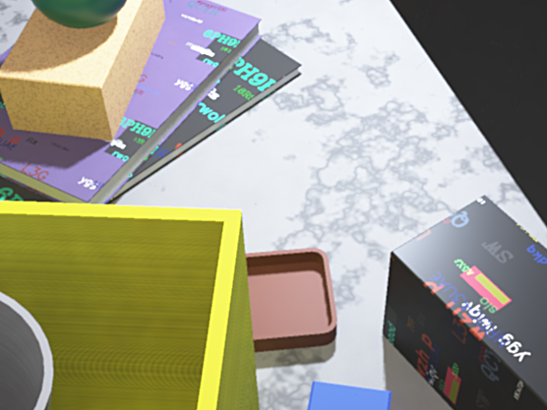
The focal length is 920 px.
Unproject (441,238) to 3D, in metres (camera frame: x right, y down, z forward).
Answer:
(0.085, 0.017, 0.463)

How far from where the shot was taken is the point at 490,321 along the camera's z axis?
0.43 meters

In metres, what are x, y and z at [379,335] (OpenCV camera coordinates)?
(0.060, 0.074, 0.516)

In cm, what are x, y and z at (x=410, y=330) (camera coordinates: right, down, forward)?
(7.2, 6.6, 48.2)

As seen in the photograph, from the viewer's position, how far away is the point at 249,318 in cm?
40.3

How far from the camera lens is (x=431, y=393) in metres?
0.49

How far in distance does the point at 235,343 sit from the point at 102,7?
28.3 centimetres

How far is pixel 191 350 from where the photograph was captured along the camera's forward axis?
1.395ft

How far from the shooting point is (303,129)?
627 millimetres

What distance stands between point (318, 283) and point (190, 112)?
0.534 feet

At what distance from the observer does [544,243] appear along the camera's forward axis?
0.56 metres

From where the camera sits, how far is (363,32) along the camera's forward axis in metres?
0.69

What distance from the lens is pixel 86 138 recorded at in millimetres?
591

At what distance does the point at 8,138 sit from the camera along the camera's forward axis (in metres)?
0.59
